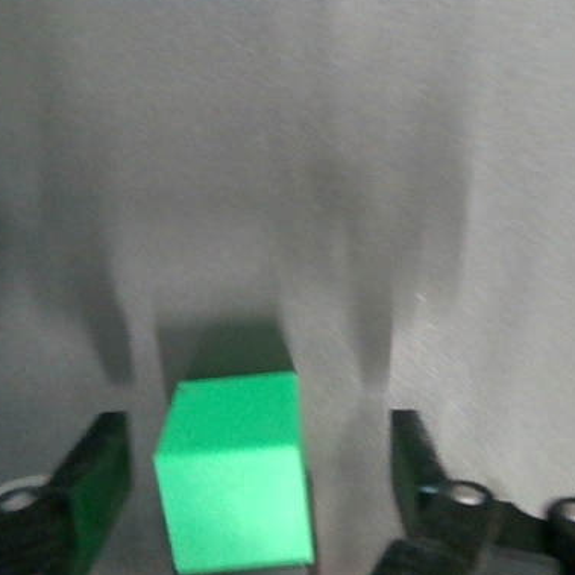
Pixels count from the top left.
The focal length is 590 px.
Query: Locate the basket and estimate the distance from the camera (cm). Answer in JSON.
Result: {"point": null, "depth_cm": null}
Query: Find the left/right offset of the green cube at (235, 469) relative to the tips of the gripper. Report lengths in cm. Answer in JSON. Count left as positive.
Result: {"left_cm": 0.3}
